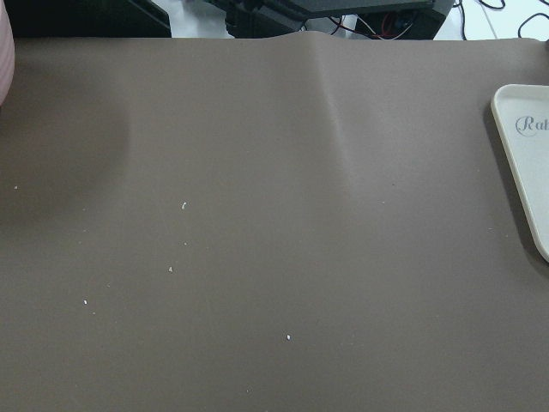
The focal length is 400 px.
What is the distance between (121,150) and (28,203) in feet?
0.297

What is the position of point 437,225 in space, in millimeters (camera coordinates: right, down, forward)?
(157, 16, 386)

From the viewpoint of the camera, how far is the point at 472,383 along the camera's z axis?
331mm

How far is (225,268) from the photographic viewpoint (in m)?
0.344

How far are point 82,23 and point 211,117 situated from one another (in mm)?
172

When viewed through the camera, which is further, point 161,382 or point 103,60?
point 103,60

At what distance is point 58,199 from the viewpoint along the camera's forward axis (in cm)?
34.9

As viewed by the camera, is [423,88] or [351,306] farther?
[423,88]

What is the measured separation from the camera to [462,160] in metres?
0.420

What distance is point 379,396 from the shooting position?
1.044 ft

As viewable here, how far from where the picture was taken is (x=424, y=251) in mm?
373

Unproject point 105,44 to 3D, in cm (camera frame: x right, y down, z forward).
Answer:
(-17.9, -17.4, 42.3)

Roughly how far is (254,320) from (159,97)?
0.787 feet

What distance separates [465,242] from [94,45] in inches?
16.80

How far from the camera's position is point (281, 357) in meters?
0.321

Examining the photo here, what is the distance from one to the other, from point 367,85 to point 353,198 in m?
0.143

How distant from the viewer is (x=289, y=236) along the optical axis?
0.363 meters

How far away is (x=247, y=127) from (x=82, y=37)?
20.4 centimetres

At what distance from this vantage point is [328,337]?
1.087 ft

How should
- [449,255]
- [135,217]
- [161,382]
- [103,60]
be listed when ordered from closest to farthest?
[161,382] < [135,217] < [449,255] < [103,60]

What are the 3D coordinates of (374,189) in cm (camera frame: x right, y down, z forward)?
(9.8, -1.9, 39.3)

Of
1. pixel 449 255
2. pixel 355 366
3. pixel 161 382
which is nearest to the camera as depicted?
pixel 161 382

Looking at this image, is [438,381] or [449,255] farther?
[449,255]
